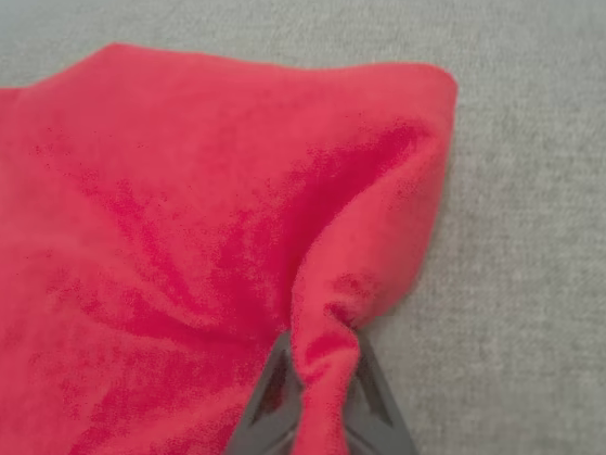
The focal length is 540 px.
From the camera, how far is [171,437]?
0.282 feet

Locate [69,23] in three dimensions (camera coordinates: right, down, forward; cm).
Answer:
(-9.9, -8.6, 25.0)

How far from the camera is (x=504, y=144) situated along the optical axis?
0.444 feet

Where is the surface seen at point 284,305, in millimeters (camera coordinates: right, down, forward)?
(-3, 15, 99)

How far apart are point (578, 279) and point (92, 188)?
0.11 meters

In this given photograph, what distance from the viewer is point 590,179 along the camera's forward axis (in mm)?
122

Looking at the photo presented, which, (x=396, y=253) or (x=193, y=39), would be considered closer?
(x=396, y=253)

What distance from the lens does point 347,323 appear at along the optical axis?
0.308 feet

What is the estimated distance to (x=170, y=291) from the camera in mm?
107

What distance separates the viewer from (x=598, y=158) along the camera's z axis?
0.13m

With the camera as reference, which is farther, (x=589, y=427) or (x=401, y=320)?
(x=401, y=320)

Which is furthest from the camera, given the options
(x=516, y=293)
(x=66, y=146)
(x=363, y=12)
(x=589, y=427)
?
(x=363, y=12)

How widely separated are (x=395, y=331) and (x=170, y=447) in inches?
1.91

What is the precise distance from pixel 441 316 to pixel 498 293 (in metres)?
0.01

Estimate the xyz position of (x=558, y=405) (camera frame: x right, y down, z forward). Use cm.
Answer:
(4.6, 3.1, 8.7)

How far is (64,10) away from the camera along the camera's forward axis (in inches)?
10.48

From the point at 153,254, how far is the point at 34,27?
0.19 meters

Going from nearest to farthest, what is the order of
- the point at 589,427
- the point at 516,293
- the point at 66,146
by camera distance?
the point at 589,427, the point at 516,293, the point at 66,146

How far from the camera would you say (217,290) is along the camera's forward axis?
4.02 inches

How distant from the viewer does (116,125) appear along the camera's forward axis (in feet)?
0.41

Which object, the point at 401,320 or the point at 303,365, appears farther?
the point at 401,320

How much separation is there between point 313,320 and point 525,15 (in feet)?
0.46

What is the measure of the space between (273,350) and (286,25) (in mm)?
148
